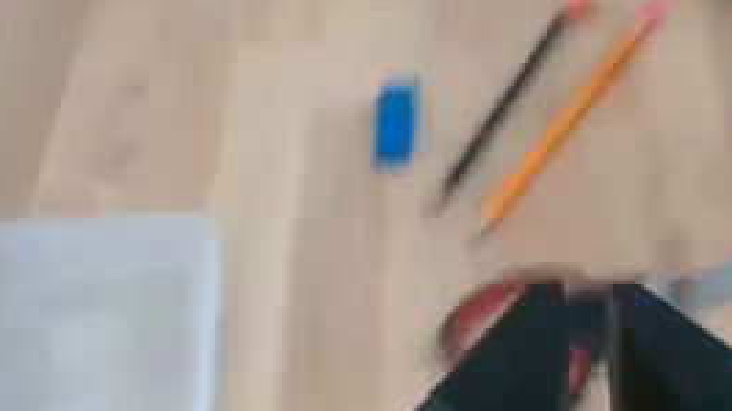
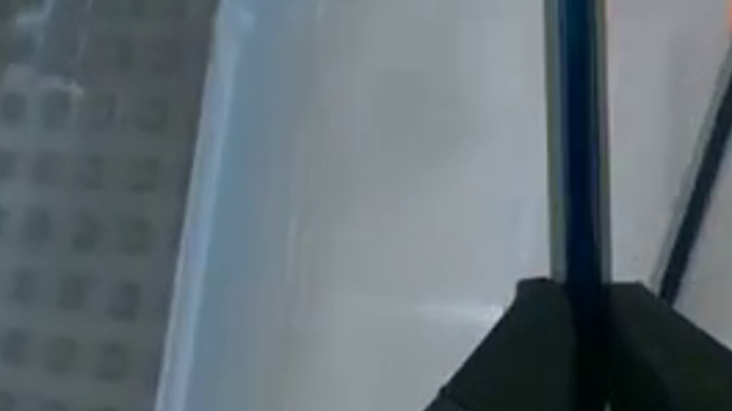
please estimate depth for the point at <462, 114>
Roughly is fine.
214 mm.
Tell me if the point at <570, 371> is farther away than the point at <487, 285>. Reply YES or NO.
NO.
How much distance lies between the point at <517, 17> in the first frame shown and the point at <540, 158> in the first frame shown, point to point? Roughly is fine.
106 mm.
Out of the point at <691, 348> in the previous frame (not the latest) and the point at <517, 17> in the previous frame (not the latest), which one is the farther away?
The point at <517, 17> in the previous frame (not the latest).
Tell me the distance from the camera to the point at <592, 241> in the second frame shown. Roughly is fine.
97 mm.
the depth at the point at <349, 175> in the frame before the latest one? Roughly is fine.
485 mm.
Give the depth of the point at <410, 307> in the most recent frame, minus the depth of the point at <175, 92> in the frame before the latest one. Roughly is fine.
-315 mm.
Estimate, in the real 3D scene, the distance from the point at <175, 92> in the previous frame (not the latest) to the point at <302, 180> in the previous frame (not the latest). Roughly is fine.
99 mm.
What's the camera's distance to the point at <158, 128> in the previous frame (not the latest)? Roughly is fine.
517 mm.
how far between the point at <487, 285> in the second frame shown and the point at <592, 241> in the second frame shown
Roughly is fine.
110 mm.
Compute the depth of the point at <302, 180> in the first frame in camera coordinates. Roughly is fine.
487 mm.
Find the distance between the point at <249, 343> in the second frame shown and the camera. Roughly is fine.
223 mm.
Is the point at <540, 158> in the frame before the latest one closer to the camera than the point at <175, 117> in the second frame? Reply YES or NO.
NO.
